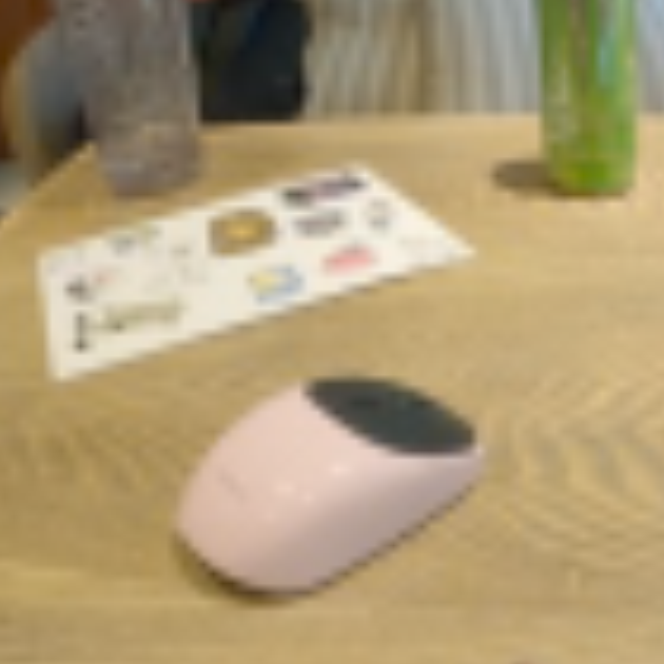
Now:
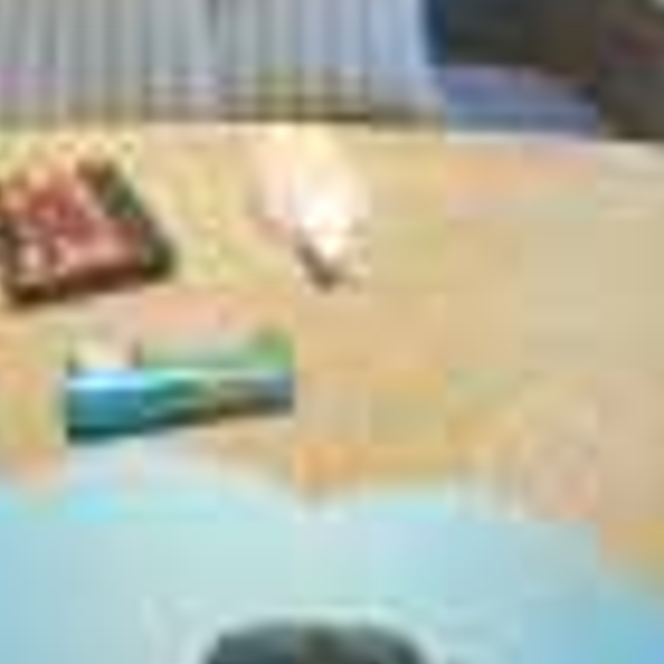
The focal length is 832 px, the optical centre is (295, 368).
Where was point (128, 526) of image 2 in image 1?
out of view
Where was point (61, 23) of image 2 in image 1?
hidden
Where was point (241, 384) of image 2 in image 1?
out of view
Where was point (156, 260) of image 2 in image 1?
out of view
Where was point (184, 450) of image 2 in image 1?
out of view
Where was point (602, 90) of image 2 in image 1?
out of view
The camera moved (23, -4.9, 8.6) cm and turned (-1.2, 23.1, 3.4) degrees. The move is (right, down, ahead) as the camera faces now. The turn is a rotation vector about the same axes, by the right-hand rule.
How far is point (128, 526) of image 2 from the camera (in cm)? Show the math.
In image 1: out of view, so can't triangulate
Depth by eye ≈ 25.4 cm
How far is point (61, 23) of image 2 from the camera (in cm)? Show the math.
In image 1: hidden, so can't triangulate
Depth by eye ≈ 111.5 cm
